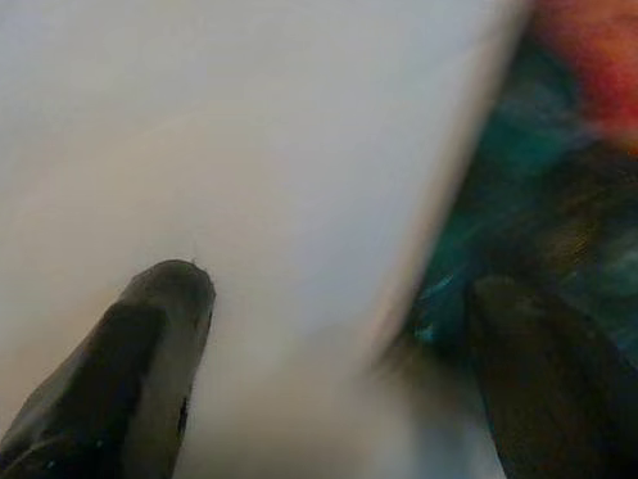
I want to know how far the spot at column 592, row 67 is from the camera. Measure in centimetres. No need to be exact. Format: JSON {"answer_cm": 15}
Tell me the distance between the spot at column 471, row 247 and the spot at column 162, row 90. Measure in centimetres. No need to be exact. Format: JSON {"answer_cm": 8}
Is distance camera to the spot at column 311, row 199 smaller than 20 centimeters? Format: JSON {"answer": true}
What is the distance between the camera and the spot at column 162, row 90 (centimetres)? No need to be exact. Format: JSON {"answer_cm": 11}
depth from camera for the spot at column 46, row 397
Measure in centimetres. No need to be exact. Format: JSON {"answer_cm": 6}
From where the camera sits, does the spot at column 542, row 243 lie nearer than the spot at column 293, row 470? Format: JSON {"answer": false}
How far is the spot at column 471, row 247 from where the picture was taken (centimetres)? No need to be exact. Format: JSON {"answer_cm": 12}
